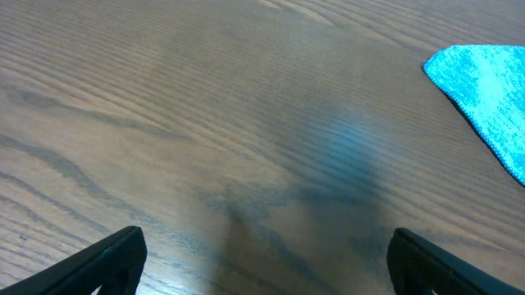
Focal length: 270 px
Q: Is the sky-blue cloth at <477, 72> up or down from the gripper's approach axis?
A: Up
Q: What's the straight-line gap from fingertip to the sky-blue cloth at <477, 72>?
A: About 29.7 centimeters
